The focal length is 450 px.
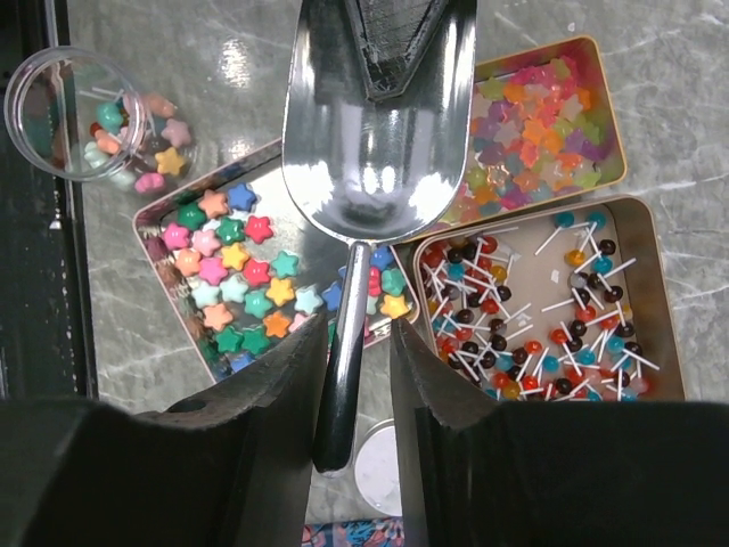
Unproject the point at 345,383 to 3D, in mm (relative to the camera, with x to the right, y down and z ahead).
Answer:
(-8, 31, 123)

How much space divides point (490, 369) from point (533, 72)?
0.826 ft

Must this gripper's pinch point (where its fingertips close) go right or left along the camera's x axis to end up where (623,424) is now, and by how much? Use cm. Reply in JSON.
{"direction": "right", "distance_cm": 2.4}

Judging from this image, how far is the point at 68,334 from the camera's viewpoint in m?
0.39

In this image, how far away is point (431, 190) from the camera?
0.14 m

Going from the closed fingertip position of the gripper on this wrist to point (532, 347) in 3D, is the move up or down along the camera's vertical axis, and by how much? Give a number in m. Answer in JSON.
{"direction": "down", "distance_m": 0.046}

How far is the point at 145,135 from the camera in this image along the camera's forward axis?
356 mm

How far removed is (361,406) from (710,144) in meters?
0.38

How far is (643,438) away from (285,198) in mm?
371

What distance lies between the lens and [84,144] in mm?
382

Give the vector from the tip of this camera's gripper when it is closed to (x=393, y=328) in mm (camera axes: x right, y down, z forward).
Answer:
(11, -2, -19)

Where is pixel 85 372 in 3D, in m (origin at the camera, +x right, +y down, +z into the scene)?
(-0.257, 0.090, 0.396)

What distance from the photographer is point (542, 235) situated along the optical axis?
0.39 m

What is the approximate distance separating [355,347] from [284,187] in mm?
281

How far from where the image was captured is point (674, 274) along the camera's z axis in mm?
393

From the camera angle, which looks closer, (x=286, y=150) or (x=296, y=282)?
(x=286, y=150)

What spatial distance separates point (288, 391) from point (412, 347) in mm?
36

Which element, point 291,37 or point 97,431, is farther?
point 291,37

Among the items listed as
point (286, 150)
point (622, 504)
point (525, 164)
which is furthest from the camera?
point (525, 164)

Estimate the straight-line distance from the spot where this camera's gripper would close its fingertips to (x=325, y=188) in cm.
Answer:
4.6

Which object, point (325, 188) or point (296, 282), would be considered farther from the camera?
point (296, 282)

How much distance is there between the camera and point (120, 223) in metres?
0.39

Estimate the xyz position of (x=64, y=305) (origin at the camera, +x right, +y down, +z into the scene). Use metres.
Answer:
(-0.271, 0.030, 0.389)

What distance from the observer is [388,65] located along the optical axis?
0.15 m

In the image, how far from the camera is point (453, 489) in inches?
1.90

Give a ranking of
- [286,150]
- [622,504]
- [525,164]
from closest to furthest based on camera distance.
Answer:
1. [622,504]
2. [286,150]
3. [525,164]

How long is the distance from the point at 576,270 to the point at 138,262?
37.9cm
